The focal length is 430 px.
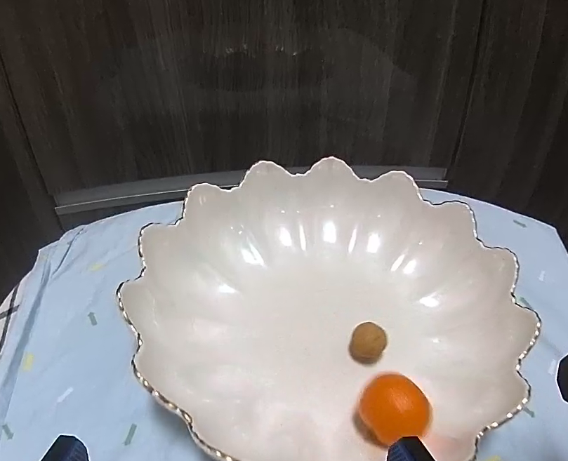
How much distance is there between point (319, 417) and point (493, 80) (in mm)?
508

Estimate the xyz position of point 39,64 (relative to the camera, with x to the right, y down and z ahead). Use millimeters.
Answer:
(-280, -217, 436)

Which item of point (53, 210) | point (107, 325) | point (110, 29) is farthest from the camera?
point (53, 210)

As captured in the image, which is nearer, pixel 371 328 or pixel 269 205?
pixel 371 328

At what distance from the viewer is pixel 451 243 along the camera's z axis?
0.34 meters

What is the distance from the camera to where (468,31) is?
1.581ft

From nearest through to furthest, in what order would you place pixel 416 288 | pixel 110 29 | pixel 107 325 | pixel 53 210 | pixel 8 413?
pixel 8 413 → pixel 107 325 → pixel 416 288 → pixel 110 29 → pixel 53 210

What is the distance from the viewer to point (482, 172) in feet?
2.06

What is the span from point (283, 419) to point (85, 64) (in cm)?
44.5

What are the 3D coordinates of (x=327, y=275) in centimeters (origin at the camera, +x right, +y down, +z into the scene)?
(3.7, 3.7, 36.3)

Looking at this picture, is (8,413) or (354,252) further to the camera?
(354,252)

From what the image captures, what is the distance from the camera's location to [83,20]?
0.42 meters

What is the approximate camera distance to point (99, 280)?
354mm

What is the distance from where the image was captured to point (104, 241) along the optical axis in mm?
394

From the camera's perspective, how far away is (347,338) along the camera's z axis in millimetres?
313

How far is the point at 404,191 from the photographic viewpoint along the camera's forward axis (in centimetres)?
37.0

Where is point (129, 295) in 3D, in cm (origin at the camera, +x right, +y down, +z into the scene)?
(-9.9, 3.9, 26.2)

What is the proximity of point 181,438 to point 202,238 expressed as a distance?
0.16 meters

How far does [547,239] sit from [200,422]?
39.9cm

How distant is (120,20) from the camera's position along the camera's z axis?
1.405ft

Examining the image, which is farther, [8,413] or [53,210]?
[53,210]

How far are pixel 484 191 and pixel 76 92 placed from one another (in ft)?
1.99

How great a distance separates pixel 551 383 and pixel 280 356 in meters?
0.22
